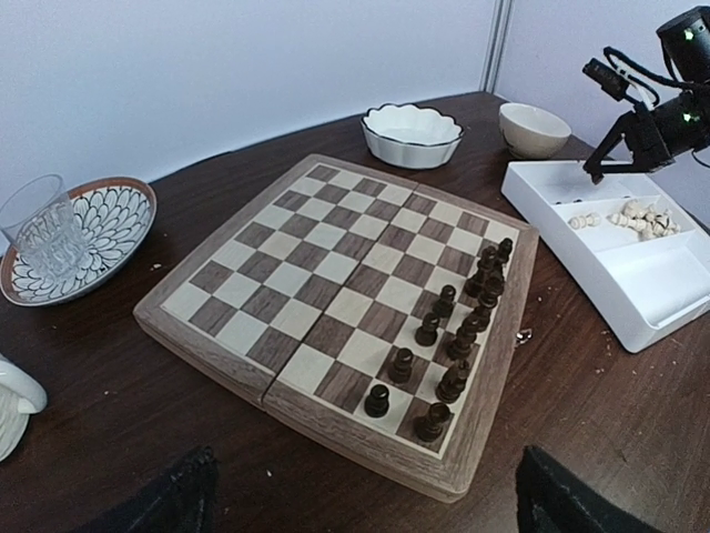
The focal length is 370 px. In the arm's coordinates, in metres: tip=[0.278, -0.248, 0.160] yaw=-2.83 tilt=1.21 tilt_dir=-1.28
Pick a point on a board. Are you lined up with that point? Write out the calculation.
Board: at (294, 305)
Where the gripper would land if lowered straight down: (355, 528)
Error right in the image ≈ -0.052 m
Error up in the image ≈ 0.156 m
Image right, in the arm's axes = (cos(yaw), sin(yaw)) = (cos(-2.83), sin(-2.83)) = (-0.952, -0.307)
Image up, in the arm's axes = (-sin(yaw), cos(yaw)) = (0.307, -0.952)
Move = error right × image right + error up × image up = -0.052 × (-0.952, -0.307) + 0.156 × (0.307, -0.952) = (0.097, -0.133) m
Goal = tip + move = (0.278, -0.248) + (0.097, -0.133) = (0.375, -0.381) m
Distance to move = √(0.097² + (-0.133)²) = 0.165 m
Lined up (within 0.02 m)? 0.165 ≥ 0.02, so no
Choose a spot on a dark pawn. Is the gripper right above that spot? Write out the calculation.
Dark pawn: at (378, 400)
Where the gripper would land if lowered straight down: (355, 528)
Error right in the image ≈ 0.012 m
Error up in the image ≈ 0.072 m
Image right, in the arm's axes = (cos(yaw), sin(yaw)) = (cos(-2.83), sin(-2.83)) = (-0.952, -0.307)
Image up, in the arm's axes = (-sin(yaw), cos(yaw)) = (0.307, -0.952)
Move = error right × image right + error up × image up = 0.012 × (-0.952, -0.307) + 0.072 × (0.307, -0.952) = (0.011, -0.072) m
Goal = tip + move = (0.278, -0.248) + (0.011, -0.072) = (0.289, -0.320) m
Distance to move = √(0.011² + (-0.072)²) = 0.073 m
Lined up (within 0.02 m)? 0.073 ≥ 0.02, so no
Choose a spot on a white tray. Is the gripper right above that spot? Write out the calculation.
White tray: at (647, 285)
Where the gripper would land if lowered straight down: (355, 528)
Error right in the image ≈ 0.332 m
Error up in the image ≈ 0.215 m
Image right, in the arm's axes = (cos(yaw), sin(yaw)) = (cos(-2.83), sin(-2.83)) = (-0.952, -0.307)
Image up, in the arm's axes = (-sin(yaw), cos(yaw)) = (0.307, -0.952)
Move = error right × image right + error up × image up = 0.332 × (-0.952, -0.307) + 0.215 × (0.307, -0.952) = (-0.250, -0.307) m
Goal = tip + move = (0.278, -0.248) + (-0.250, -0.307) = (0.028, -0.555) m
Distance to move = √((-0.250)² + (-0.307)²) = 0.396 m
Lined up (within 0.02 m)? 0.396 ≥ 0.02, so no
